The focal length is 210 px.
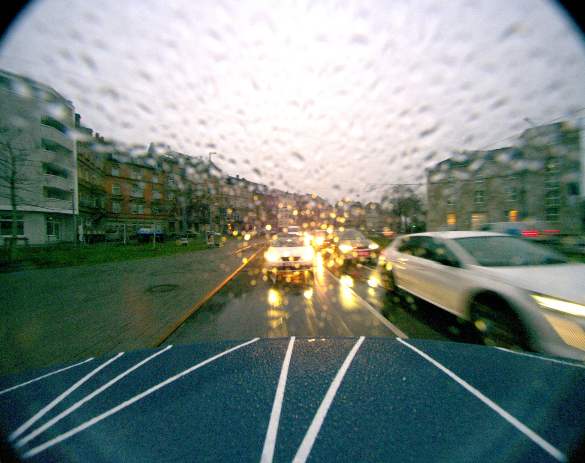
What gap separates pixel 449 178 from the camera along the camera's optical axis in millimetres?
36603

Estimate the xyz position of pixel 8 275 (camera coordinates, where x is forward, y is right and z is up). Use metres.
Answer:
(7.18, -9.95, -1.46)

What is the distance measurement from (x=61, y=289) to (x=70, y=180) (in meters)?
33.6

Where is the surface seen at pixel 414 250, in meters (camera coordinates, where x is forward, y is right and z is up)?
(4.22, 2.47, -0.33)

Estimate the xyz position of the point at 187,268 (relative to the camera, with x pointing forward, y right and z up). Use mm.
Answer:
(8882, -4599, -1506)

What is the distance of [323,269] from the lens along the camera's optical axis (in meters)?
8.94

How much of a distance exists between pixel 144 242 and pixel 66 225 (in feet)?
42.1

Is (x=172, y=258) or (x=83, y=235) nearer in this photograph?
(x=172, y=258)

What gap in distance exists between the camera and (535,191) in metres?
29.6

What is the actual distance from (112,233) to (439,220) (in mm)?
55686

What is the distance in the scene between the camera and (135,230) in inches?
1735

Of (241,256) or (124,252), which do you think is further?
(124,252)

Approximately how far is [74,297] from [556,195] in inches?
1916

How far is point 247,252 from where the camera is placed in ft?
55.7

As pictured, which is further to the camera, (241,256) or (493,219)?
(493,219)

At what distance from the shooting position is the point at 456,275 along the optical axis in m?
3.00

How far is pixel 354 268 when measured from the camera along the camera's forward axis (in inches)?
352

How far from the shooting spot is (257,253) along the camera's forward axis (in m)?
15.7

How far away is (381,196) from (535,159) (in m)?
38.5

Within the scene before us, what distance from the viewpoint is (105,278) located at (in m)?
6.81

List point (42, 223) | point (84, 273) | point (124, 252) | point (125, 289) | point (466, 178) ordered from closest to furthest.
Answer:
point (125, 289), point (84, 273), point (124, 252), point (42, 223), point (466, 178)

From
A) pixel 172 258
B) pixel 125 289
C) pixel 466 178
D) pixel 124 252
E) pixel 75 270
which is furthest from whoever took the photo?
pixel 466 178

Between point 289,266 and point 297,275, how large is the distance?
1094 mm
